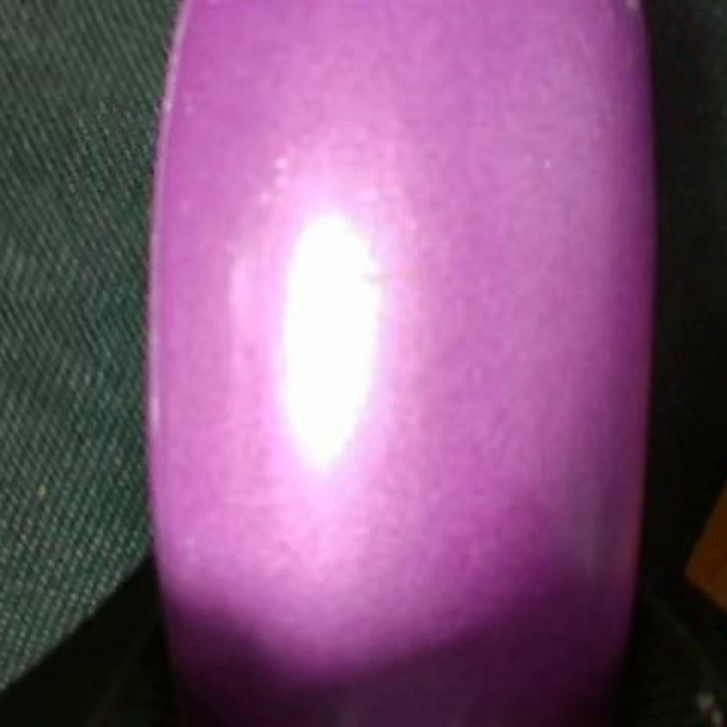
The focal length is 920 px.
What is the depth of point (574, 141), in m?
0.077
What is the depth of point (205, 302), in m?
0.080
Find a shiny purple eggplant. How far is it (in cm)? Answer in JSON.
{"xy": [403, 261], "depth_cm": 7.5}
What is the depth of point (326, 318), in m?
0.076
